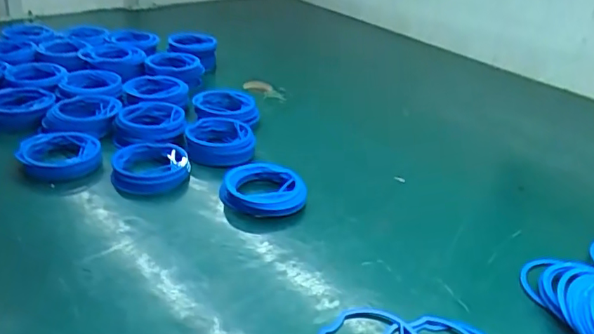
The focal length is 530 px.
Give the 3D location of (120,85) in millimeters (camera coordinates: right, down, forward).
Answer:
(-289, -134, 872)

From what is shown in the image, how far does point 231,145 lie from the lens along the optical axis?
741 millimetres

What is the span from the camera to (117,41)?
1057 mm

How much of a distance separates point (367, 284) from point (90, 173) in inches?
14.78

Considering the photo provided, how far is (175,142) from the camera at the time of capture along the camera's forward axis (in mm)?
748

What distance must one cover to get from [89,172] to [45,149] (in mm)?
94

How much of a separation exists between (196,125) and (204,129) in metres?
0.014

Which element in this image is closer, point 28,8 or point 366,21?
point 28,8

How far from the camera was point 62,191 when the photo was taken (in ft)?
2.175

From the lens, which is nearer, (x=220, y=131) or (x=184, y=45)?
(x=220, y=131)

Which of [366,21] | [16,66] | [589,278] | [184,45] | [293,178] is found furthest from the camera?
[366,21]

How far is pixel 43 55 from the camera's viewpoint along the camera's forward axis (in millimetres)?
964

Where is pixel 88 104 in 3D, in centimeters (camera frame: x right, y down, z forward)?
(-32.2, -9.6, 82.3)

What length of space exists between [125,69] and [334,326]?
635 mm

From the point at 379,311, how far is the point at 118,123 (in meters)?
0.483

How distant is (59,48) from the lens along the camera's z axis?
99.3 cm

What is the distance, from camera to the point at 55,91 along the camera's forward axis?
847 millimetres

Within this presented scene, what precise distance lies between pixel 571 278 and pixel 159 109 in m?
0.593

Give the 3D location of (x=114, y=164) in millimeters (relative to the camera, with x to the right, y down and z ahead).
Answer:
(-240, -3, 701)

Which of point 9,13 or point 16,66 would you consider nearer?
point 16,66

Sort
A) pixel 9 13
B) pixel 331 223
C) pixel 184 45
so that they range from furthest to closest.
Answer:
pixel 9 13
pixel 184 45
pixel 331 223

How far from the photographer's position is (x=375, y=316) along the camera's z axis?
19.79 inches

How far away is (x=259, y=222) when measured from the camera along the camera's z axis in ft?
2.100
